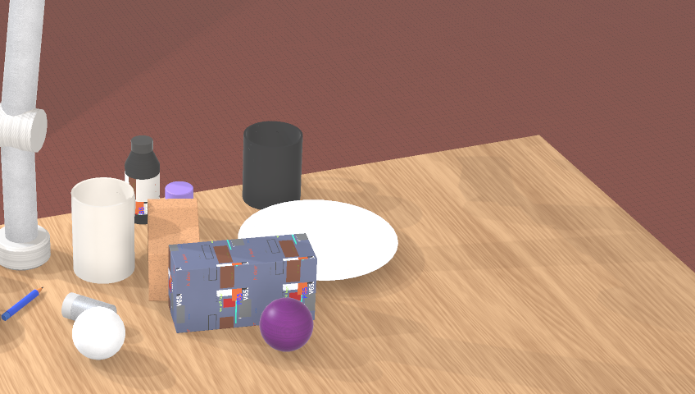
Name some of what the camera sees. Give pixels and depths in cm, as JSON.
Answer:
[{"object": "mug", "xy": [271, 163], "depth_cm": 253.7}, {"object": "ball", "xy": [286, 324], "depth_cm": 222.5}]

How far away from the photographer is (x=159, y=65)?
470.2 centimetres

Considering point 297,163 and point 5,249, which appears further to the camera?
point 297,163

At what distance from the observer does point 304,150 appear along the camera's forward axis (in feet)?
14.182

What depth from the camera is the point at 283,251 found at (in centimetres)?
229.7

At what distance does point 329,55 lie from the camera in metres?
4.803

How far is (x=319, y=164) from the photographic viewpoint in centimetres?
426.5

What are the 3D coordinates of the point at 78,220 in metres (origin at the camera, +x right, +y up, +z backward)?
(-0.346, -0.030, -2.352)

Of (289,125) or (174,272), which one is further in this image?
(289,125)

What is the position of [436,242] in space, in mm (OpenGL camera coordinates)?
(122, -63, -2518)

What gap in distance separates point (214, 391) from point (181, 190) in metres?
0.384

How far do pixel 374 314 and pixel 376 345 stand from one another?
70 mm

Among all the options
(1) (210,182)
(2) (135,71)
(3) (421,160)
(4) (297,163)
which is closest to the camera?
(4) (297,163)

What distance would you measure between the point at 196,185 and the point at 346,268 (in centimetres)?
175.1

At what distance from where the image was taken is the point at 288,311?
2.230 m

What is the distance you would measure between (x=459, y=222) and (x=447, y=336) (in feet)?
0.969

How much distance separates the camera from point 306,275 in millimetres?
2295

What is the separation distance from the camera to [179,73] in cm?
466.4
